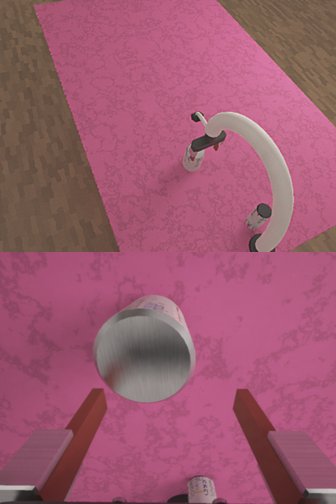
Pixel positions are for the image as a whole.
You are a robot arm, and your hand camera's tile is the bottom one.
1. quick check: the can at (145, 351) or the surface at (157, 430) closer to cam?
Closer: the can at (145, 351)
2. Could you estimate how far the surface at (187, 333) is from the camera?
123 mm or so.
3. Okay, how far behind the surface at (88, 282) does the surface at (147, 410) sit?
Close to 85 mm.
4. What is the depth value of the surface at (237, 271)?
Roughly 198 mm.
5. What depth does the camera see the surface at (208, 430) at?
308 mm or so.
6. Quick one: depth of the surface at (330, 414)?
Maybe 290 mm.
